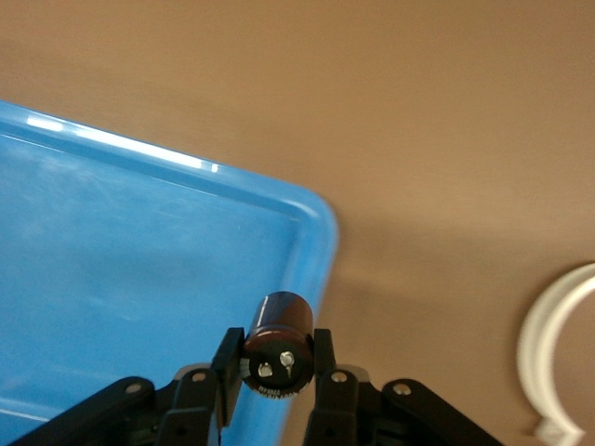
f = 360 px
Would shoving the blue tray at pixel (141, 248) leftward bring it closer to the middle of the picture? No.
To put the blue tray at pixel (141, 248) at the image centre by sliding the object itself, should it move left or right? Right.
